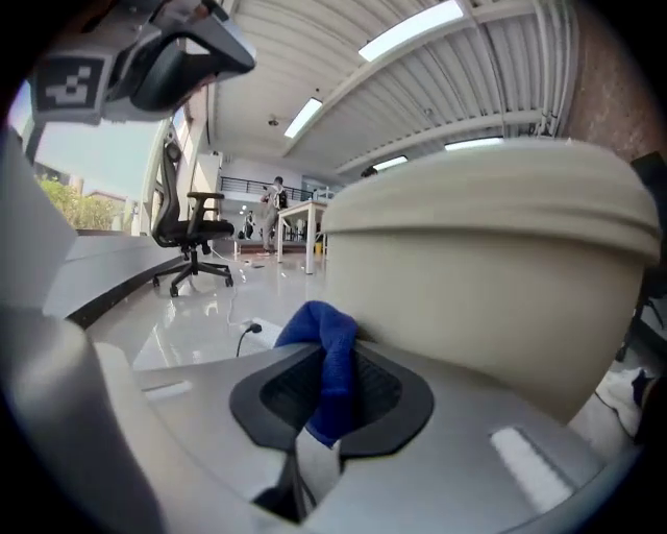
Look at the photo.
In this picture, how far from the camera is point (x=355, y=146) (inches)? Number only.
132.5
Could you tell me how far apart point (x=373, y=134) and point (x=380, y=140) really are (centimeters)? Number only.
30.3
